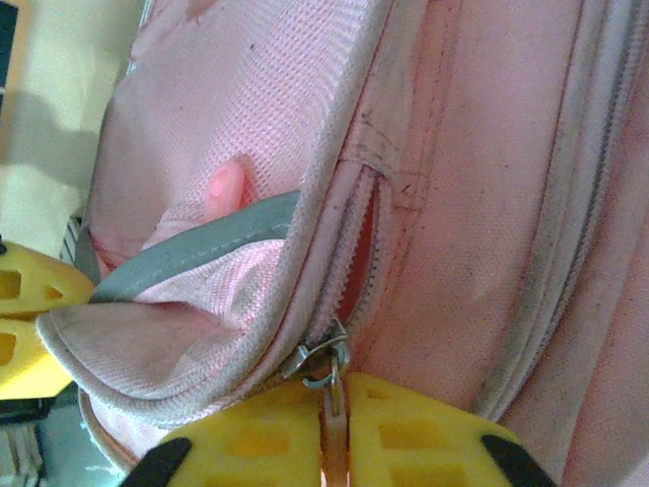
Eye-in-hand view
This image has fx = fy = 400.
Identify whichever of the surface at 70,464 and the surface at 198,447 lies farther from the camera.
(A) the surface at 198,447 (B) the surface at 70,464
(B) the surface at 70,464
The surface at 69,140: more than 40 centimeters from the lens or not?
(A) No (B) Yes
(B) Yes
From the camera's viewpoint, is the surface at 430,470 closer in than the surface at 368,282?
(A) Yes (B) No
(A) Yes
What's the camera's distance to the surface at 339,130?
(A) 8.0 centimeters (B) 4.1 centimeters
(A) 8.0 centimeters
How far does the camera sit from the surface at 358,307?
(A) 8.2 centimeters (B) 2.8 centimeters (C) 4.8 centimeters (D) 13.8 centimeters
(A) 8.2 centimeters
